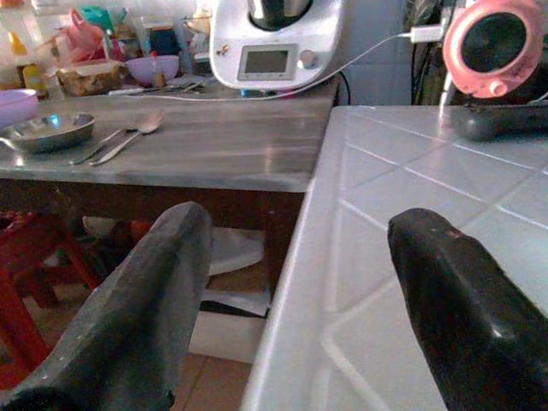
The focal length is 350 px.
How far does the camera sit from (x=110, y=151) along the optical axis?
480 millimetres

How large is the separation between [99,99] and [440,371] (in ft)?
2.900

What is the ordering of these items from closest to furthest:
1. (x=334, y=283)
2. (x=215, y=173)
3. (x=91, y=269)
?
(x=334, y=283) → (x=215, y=173) → (x=91, y=269)

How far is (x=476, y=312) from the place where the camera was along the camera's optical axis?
61 mm

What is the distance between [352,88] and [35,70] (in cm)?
76.3

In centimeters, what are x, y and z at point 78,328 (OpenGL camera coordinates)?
(-3.3, -2.1, -5.7)

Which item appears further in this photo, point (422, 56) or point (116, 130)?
point (422, 56)

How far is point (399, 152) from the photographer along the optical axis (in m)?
0.429

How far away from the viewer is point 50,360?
0.055 metres

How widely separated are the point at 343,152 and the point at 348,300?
0.846 ft

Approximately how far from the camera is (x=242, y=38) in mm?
725

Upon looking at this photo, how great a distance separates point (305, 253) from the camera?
0.257 m

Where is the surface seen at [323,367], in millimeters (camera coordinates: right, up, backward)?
(24, -83, -173)

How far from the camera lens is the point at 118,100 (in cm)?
77.2

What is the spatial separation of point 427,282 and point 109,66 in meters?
0.928

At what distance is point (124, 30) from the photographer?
950 mm

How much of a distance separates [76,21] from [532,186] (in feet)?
3.210

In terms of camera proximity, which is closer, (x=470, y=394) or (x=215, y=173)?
(x=470, y=394)

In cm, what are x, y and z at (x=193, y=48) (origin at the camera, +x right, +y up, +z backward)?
(-21.8, 40.5, -91.8)

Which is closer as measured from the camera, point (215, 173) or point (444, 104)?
point (215, 173)

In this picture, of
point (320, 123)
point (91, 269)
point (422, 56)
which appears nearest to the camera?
point (320, 123)

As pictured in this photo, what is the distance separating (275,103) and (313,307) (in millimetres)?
519

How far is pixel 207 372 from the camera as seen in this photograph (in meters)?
0.900
